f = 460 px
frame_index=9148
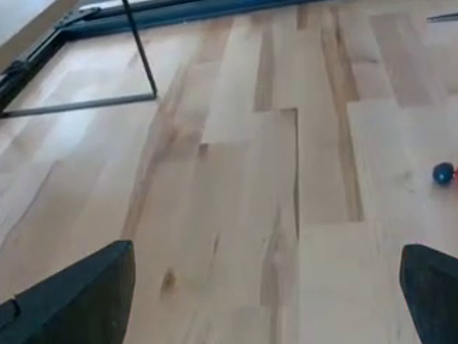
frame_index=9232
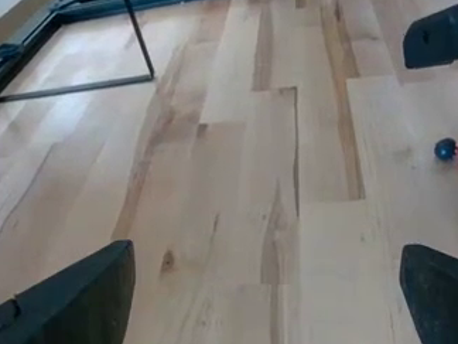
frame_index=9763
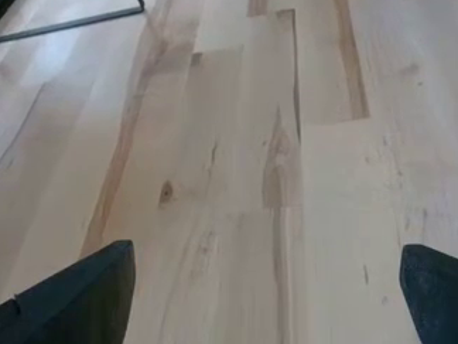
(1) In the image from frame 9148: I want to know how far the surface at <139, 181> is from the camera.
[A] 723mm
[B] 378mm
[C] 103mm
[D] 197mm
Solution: [B]
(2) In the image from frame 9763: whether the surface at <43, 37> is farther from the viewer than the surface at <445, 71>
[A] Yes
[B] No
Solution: [A]
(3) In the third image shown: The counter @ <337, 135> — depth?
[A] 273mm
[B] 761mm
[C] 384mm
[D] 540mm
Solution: [A]
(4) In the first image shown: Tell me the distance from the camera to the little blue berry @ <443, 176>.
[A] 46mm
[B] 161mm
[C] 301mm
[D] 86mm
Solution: [C]
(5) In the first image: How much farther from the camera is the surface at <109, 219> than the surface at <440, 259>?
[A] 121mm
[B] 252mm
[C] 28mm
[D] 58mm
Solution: [B]
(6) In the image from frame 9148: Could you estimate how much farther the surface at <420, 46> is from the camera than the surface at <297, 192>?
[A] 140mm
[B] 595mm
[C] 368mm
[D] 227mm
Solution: [A]
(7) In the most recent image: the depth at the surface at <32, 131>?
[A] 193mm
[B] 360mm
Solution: [B]
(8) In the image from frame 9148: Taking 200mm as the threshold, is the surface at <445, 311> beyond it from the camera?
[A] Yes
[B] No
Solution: [B]
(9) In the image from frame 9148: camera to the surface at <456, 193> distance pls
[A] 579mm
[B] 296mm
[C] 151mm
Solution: [B]
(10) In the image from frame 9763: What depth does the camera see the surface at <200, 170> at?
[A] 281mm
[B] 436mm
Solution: [A]
